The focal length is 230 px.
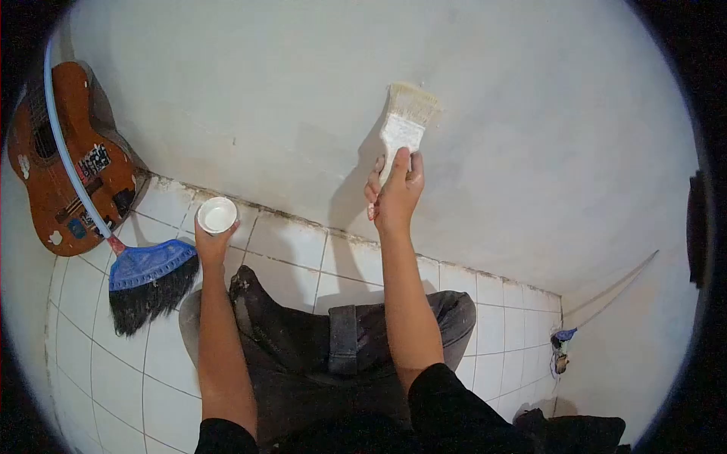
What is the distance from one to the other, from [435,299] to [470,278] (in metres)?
0.383

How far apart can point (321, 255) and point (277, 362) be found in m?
0.316

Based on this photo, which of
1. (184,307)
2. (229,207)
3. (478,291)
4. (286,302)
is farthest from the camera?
(478,291)

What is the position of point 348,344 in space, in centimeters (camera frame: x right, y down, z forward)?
(-0.4, 22.8, 42.1)

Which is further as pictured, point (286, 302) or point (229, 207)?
point (286, 302)

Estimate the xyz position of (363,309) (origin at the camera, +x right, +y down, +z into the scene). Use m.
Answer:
(0.028, 0.174, 0.483)

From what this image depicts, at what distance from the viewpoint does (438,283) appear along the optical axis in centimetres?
72.5

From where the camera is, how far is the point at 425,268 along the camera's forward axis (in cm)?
72.8

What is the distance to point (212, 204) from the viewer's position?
456 millimetres

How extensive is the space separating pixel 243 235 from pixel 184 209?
0.640 ft

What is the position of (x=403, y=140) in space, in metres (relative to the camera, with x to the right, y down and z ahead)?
(0.078, -0.131, 0.318)

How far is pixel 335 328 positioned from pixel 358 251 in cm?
27.7

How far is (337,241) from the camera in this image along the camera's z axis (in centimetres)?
66.0

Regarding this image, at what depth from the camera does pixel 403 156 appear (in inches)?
12.66

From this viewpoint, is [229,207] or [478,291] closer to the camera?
[229,207]

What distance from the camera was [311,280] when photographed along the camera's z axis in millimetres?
585

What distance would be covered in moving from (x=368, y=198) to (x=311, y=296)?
327mm

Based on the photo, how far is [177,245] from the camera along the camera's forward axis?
414mm

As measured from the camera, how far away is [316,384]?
377mm

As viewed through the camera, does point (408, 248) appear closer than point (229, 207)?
Yes

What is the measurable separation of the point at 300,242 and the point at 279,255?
6.8 centimetres

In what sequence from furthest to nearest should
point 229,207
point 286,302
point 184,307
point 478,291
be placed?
1. point 478,291
2. point 286,302
3. point 229,207
4. point 184,307

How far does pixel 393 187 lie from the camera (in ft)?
1.085
